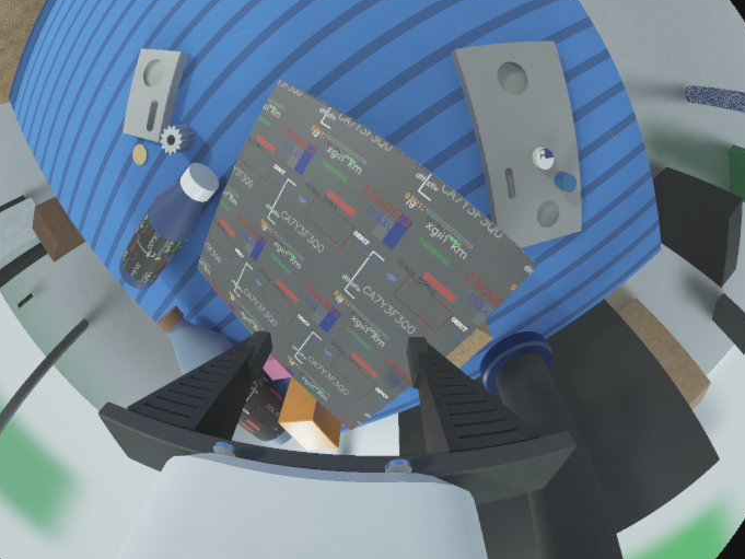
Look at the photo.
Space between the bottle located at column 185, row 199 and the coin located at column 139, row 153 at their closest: 48 mm
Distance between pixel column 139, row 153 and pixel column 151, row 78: 74 mm
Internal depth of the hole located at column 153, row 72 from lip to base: 4 mm
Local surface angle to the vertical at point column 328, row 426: 0 degrees
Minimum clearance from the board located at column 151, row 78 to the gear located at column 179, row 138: 8 mm
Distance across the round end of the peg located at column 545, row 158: 17 mm
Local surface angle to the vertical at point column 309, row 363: 65 degrees
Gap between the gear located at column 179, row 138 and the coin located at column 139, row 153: 36 mm
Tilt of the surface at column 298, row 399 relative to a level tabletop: 90 degrees
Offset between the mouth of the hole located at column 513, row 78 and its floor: 7 mm
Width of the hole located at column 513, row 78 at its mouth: 26 mm
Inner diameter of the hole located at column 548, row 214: 24 mm
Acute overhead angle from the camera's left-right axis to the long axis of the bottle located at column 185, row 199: 36 degrees
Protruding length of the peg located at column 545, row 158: 7 mm
